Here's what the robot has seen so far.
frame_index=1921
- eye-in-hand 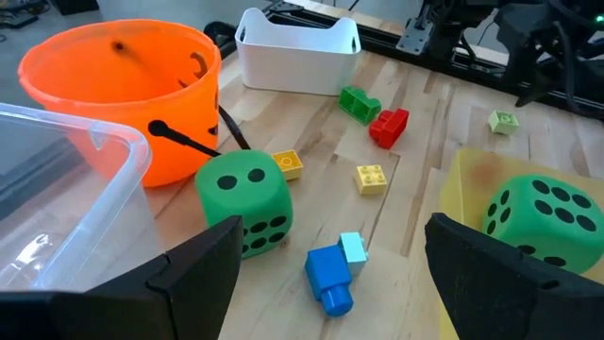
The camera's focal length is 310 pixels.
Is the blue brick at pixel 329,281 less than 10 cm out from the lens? Nope
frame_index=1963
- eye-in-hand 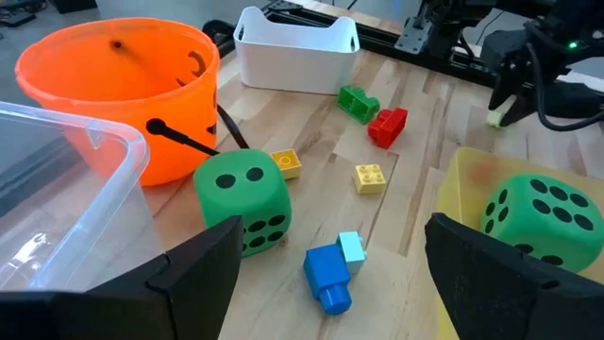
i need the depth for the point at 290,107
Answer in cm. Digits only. 49.0
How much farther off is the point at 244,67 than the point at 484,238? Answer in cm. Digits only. 40.6
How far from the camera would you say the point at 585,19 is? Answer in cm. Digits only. 35.5
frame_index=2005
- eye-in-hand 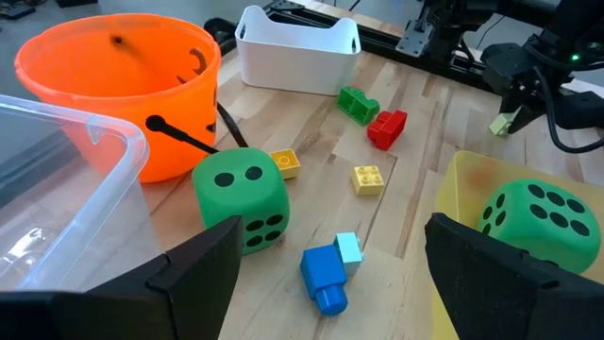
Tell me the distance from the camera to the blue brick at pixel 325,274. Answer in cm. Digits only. 28.0
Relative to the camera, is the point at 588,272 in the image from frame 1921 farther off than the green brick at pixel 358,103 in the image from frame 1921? Nope
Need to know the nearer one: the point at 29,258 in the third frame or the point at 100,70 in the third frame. point at 29,258 in the third frame
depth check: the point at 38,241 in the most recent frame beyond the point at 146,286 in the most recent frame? Yep
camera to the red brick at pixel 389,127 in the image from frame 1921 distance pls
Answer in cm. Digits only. 43.1
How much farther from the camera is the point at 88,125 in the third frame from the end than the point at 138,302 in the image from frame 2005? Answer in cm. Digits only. 16.2
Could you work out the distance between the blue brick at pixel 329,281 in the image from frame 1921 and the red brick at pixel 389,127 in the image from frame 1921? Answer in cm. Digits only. 24.5
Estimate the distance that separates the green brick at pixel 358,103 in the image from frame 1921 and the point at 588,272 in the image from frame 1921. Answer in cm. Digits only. 34.7
